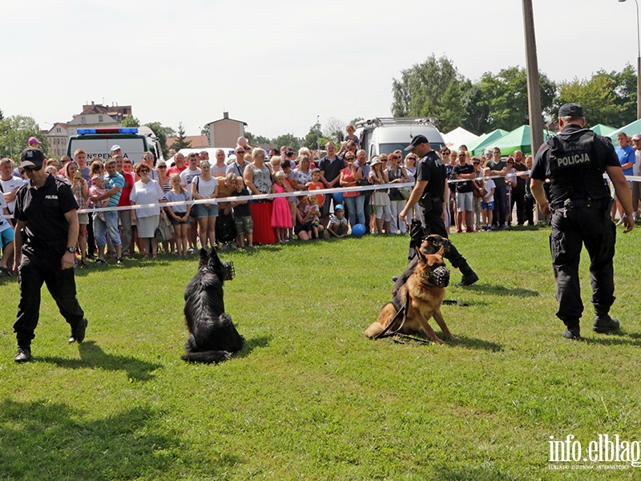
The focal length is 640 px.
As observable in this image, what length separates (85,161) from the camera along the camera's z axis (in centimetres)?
1363

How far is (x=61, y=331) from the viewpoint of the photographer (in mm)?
7571

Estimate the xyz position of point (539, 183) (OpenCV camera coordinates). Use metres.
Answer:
(2.29, -0.60, 6.70)

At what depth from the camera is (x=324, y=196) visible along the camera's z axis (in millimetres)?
14978

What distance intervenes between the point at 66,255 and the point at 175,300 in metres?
2.56

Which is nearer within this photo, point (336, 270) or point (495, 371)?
point (495, 371)

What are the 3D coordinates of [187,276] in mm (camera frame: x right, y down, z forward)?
(-2223, 607, 10645)

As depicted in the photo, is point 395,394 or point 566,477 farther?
point 395,394

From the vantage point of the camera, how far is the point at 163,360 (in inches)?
246

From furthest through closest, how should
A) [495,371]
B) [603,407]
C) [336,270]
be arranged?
[336,270]
[495,371]
[603,407]

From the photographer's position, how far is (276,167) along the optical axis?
1500cm

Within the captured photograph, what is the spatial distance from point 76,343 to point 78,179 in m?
5.94

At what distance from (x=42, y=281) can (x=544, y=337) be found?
521cm

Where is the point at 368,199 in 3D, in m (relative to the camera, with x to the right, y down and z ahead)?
(1.15, -1.00, 15.52)

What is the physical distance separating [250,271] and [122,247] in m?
3.33

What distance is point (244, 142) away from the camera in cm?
1558

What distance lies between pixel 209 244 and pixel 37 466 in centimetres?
960

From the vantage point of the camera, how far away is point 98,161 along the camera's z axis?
42.2 feet

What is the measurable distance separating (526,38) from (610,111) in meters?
69.0

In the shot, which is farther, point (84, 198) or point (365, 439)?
point (84, 198)

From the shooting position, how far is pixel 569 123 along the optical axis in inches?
253

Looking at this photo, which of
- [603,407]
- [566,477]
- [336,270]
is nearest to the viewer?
[566,477]

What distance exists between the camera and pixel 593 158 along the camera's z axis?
6223mm
